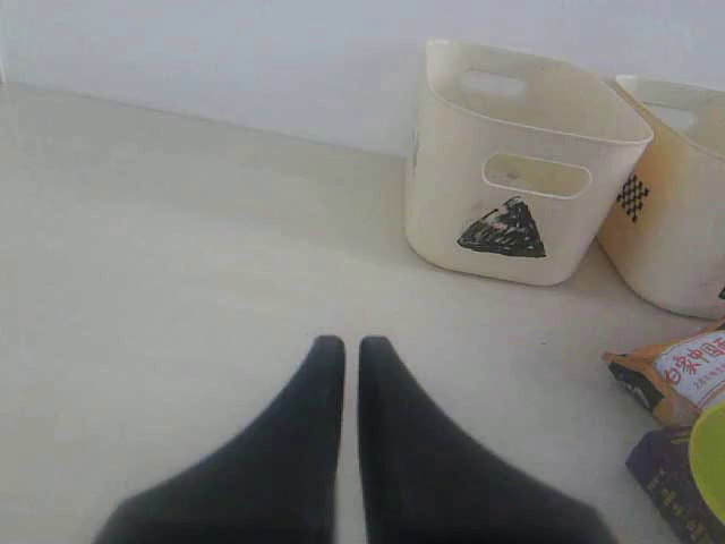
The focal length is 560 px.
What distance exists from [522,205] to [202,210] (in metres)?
0.282

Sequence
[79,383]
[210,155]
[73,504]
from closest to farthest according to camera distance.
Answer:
1. [73,504]
2. [79,383]
3. [210,155]

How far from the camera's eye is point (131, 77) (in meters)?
0.677

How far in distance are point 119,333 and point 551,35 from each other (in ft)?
1.736

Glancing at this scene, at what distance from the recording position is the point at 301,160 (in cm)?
63.6

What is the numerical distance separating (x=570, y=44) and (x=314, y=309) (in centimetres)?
43.0

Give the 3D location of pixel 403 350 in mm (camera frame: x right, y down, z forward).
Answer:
(31, 74, 395)

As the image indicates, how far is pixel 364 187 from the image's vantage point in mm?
604

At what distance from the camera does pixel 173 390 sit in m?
0.334

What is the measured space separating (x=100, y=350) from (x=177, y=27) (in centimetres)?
43.0

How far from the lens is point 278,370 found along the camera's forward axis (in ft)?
1.182

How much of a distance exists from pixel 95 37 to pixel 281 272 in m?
0.415

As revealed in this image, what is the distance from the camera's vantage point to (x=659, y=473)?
0.318 meters

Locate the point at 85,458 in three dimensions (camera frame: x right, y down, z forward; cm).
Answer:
(-14.1, 10.9, 29.0)

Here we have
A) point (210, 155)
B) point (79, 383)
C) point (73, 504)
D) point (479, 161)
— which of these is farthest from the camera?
point (210, 155)

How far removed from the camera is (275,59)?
65.0 cm

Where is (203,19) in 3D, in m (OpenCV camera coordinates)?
(-0.177, -0.256, 0.634)

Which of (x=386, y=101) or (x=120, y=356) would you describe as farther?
(x=386, y=101)

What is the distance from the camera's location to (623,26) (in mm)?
607

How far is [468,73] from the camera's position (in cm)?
64.4

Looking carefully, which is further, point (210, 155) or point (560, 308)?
point (210, 155)

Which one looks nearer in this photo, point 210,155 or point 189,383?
point 189,383

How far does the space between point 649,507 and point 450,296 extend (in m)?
0.198
